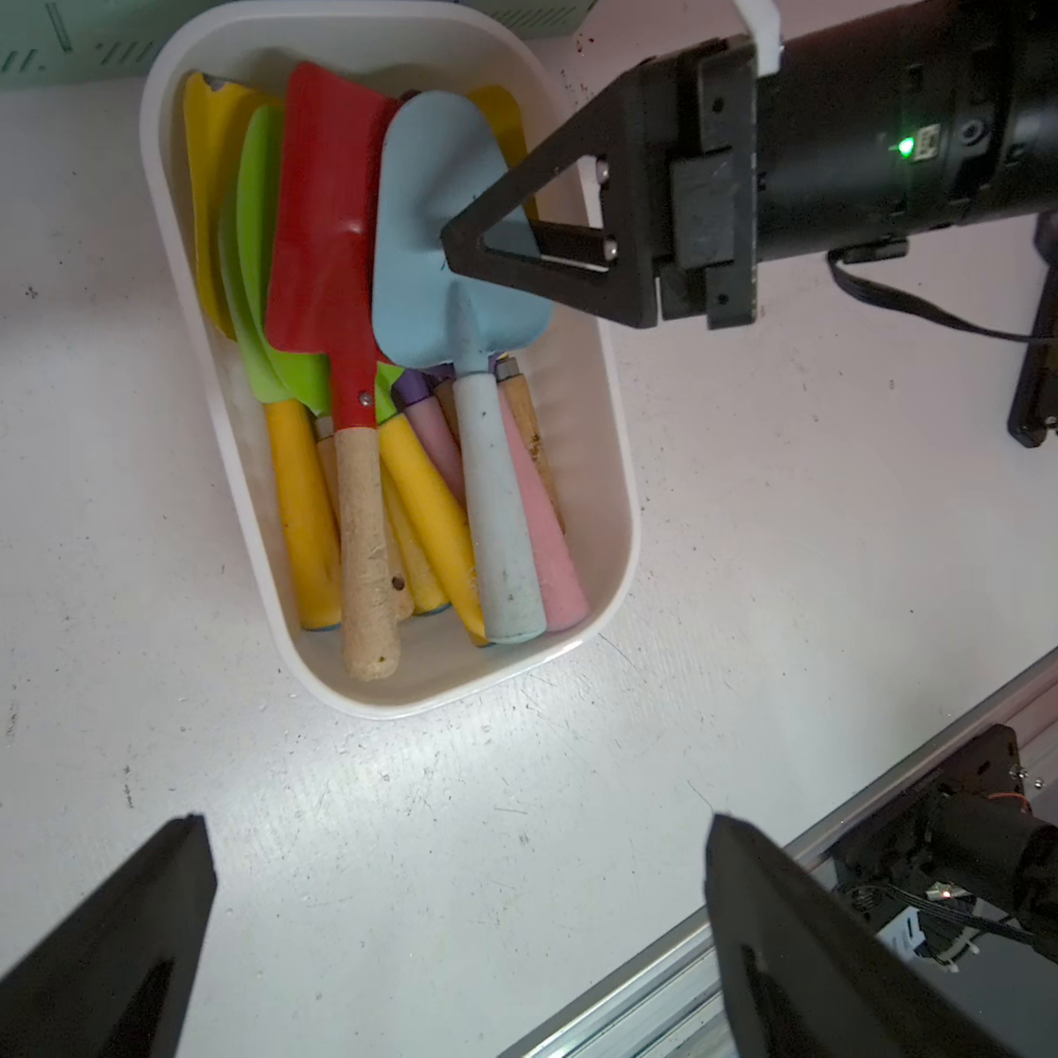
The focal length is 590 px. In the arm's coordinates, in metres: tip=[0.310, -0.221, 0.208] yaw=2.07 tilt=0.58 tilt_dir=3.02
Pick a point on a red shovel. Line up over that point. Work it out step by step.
Red shovel: pixel (336, 112)
Going straight down, the gripper lands at: (321, 661)
Error right in the image ≈ 0.004 m
Error up in the image ≈ 0.187 m
Image right, in the arm's axes = (cos(yaw), sin(yaw)) = (cos(2.07), sin(2.07)) = (-0.479, 0.878)
Image up, in the arm's axes = (-sin(yaw), cos(yaw)) = (-0.878, -0.479)
Move = error right × image right + error up × image up = 0.004 × (-0.479, 0.878) + 0.187 × (-0.878, -0.479) = (-0.166, -0.086) m
Target = tip + move = (0.310, -0.221) + (-0.166, -0.086) = (0.144, -0.307) m
Length of the move = √((-0.166)² + (-0.086)²) = 0.187 m
Lined up before the move (within 0.02 m)? 0.187 ≥ 0.02, so no
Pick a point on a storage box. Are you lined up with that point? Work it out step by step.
Storage box: pixel (400, 46)
Going straight down, the gripper lands at: (321, 661)
Error right in the image ≈ 0.029 m
Error up in the image ≈ 0.220 m
Image right, in the arm's axes = (cos(yaw), sin(yaw)) = (cos(2.07), sin(2.07)) = (-0.479, 0.878)
Image up, in the arm's axes = (-sin(yaw), cos(yaw)) = (-0.878, -0.479)
Move = error right × image right + error up × image up = 0.029 × (-0.479, 0.878) + 0.220 × (-0.878, -0.479) = (-0.207, -0.080) m
Target = tip + move = (0.310, -0.221) + (-0.207, -0.080) = (0.103, -0.301) m
Length of the move = √((-0.207)² + (-0.080)²) = 0.222 m
Lined up (within 0.02 m)? 0.222 ≥ 0.02, so no
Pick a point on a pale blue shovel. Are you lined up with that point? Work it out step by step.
Pale blue shovel: pixel (442, 317)
Going straight down, the gripper lands at: (321, 661)
Error right in the image ≈ 0.050 m
Error up in the image ≈ 0.128 m
Image right, in the arm's axes = (cos(yaw), sin(yaw)) = (cos(2.07), sin(2.07)) = (-0.479, 0.878)
Image up, in the arm's axes = (-sin(yaw), cos(yaw)) = (-0.878, -0.479)
Move = error right × image right + error up × image up = 0.050 × (-0.479, 0.878) + 0.128 × (-0.878, -0.479) = (-0.136, -0.017) m
Target = tip + move = (0.310, -0.221) + (-0.136, -0.017) = (0.174, -0.238) m
Length of the move = √((-0.136)² + (-0.017)²) = 0.137 m
Lined up (within 0.02 m)? 0.137 ≥ 0.02, so no
